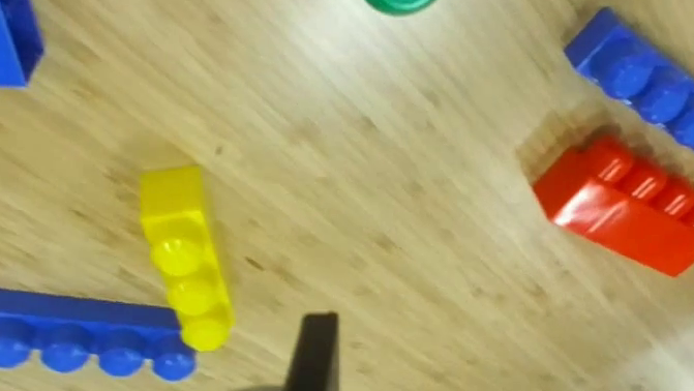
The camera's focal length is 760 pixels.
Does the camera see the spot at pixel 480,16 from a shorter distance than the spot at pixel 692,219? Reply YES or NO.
YES
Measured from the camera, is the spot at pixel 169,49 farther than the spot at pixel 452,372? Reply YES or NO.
NO
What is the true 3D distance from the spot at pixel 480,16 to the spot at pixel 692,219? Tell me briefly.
roughly 20.7 centimetres
